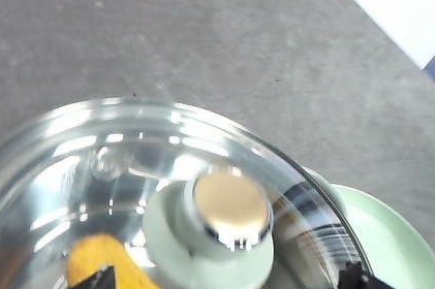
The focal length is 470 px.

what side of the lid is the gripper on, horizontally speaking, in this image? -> left
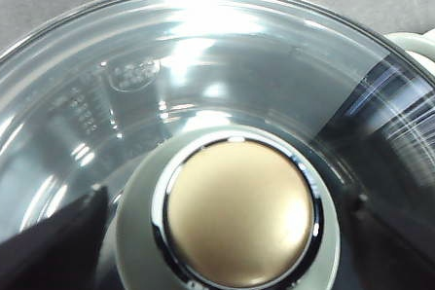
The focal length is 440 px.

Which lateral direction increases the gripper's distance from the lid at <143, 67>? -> right
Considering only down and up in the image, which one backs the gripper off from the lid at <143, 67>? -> down
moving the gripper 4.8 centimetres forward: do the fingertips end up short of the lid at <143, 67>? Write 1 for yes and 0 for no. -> 1
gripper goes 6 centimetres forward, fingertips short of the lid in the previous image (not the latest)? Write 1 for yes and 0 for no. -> 1
